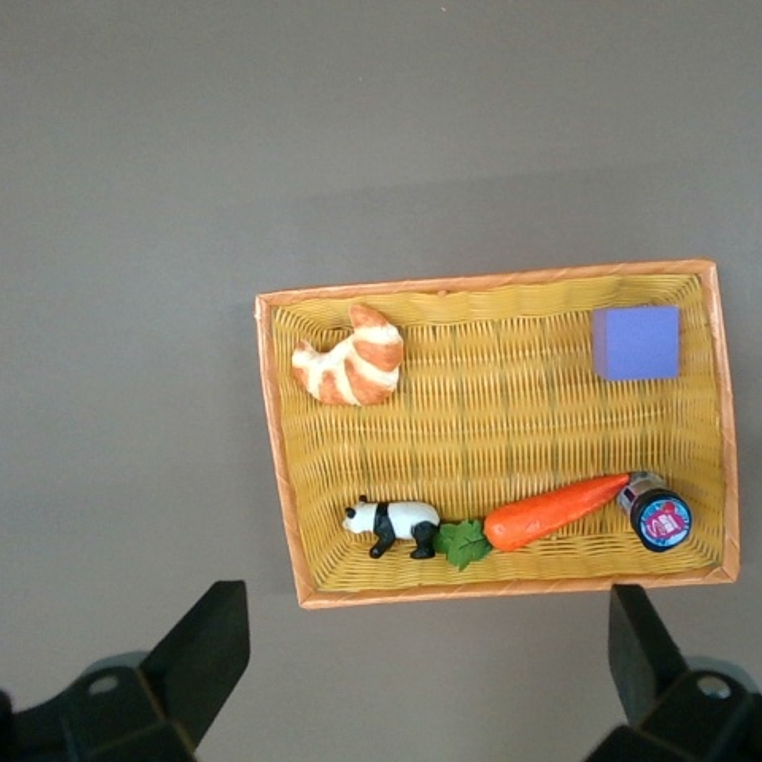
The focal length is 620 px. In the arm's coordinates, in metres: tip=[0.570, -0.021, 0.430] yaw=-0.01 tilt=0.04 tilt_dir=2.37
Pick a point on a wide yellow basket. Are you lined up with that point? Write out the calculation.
Wide yellow basket: at (499, 416)
Going straight down, the gripper lands at: (469, 425)
Gap right in the picture ≈ 0.028 m
Gap up in the picture ≈ 0.008 m
Picture right, in the arm's axes = (cos(yaw), sin(yaw)) = (cos(-0.01), sin(-0.01)) = (1.000, -0.010)
Picture up, in the arm's axes = (-sin(yaw), cos(yaw)) = (0.010, 1.000)
Move = gap right × picture right + gap up × picture up = 0.028 × (1.000, -0.010) + 0.008 × (0.010, 1.000) = (0.028, 0.008) m
New position = tip + move = (0.570, -0.021) + (0.028, 0.008) = (0.598, -0.013) m
Distance to move = √(0.028² + 0.008²) = 0.029 m
Lined up (within 0.02 m)? 0.029 ≥ 0.02, so no
